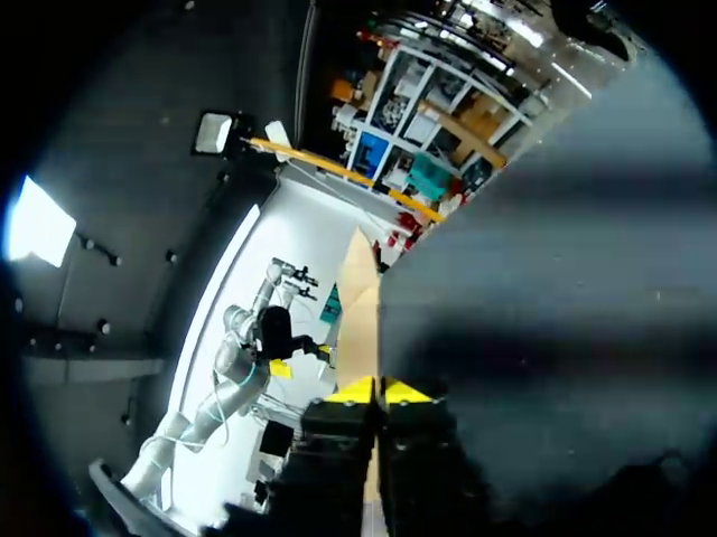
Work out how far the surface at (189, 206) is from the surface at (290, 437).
about 10.1 ft

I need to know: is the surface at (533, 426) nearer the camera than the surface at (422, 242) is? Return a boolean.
true

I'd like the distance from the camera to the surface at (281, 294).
about 7.5 ft

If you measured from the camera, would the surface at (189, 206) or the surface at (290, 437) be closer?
the surface at (290, 437)

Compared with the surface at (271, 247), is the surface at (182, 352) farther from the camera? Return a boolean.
false

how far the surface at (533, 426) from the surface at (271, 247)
about 11.8 ft

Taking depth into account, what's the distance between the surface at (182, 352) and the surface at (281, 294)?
about 5.9 ft

